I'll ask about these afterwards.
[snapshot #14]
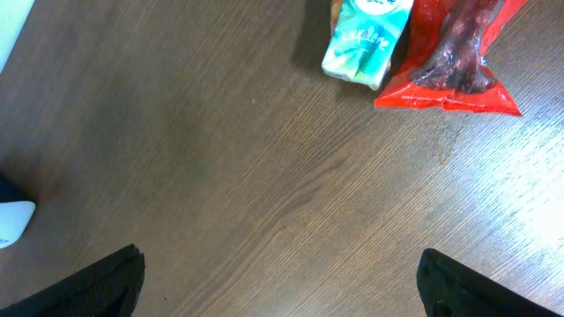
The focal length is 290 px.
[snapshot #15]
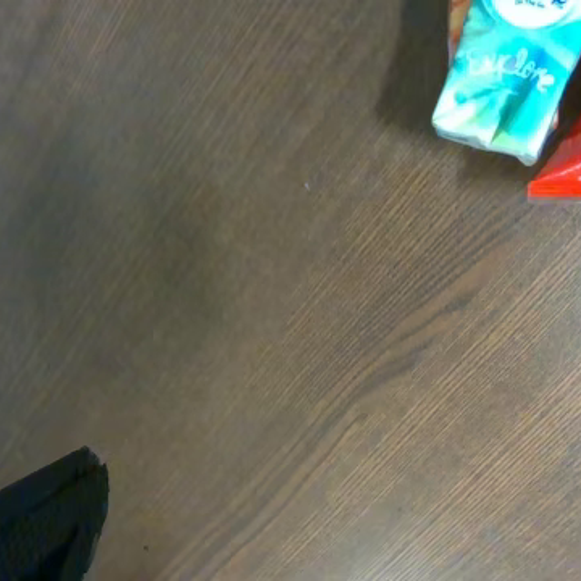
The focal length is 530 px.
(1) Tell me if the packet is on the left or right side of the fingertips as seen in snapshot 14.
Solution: Right
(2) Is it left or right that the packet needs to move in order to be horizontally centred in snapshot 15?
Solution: Left
